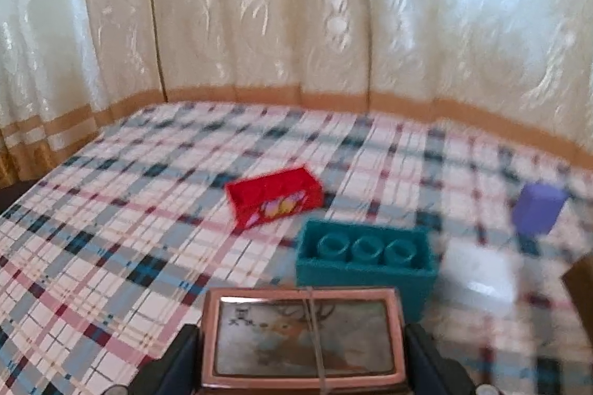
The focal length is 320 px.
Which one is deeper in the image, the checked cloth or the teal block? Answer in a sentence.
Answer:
Depth comparison of the teal block and the checked cloth: the farther is the checked cloth.
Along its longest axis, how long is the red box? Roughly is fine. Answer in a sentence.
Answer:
From one end to the other, the red box is roughly 64 millimetres.
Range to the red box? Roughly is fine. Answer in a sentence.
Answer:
The photo places the red box at a depth of 210 millimetres.
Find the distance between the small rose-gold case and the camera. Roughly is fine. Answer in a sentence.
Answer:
The small rose-gold case appears at a camera distance of 104 millimetres.
